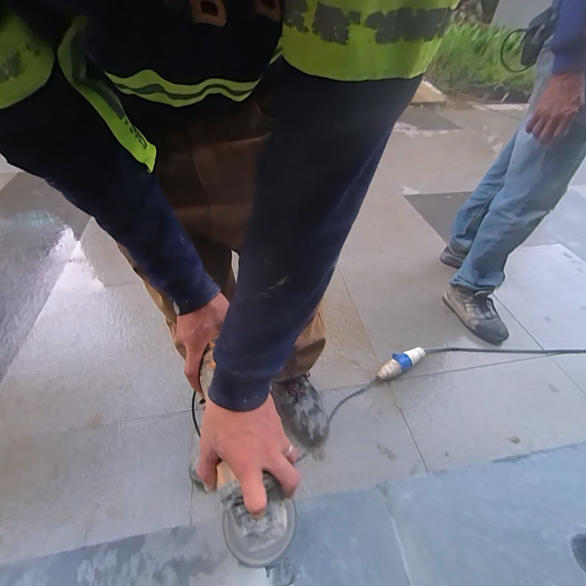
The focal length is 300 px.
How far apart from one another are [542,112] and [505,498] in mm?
888

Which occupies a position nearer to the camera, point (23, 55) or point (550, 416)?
point (23, 55)

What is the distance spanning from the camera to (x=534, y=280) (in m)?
1.315

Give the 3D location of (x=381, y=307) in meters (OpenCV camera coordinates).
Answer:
(0.346, 0.056, 1.192)

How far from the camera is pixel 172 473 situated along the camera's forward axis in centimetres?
77.9

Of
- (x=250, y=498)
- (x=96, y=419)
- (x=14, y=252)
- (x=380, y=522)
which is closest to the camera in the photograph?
(x=250, y=498)

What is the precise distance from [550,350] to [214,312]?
3.996ft

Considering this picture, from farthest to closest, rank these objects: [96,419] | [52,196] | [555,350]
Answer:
[52,196], [555,350], [96,419]

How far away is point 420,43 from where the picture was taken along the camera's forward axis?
7.00 inches

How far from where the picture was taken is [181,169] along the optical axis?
1.439ft

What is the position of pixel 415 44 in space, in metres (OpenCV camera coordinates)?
(0.072, -0.146, 0.178)

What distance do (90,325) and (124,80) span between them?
1.069 meters

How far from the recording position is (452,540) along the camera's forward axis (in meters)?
0.370

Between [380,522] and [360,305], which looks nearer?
[380,522]

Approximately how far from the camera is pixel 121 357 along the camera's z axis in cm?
101.3

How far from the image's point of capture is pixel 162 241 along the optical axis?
361mm

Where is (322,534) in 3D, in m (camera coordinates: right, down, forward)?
(0.036, 0.296, 0.372)

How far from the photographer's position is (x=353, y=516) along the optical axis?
1.266ft

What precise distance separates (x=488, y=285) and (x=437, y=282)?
25.2 centimetres

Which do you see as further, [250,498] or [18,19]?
[250,498]

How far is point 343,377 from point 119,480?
665 mm

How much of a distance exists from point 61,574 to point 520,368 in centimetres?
122.3

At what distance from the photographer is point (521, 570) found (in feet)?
1.149
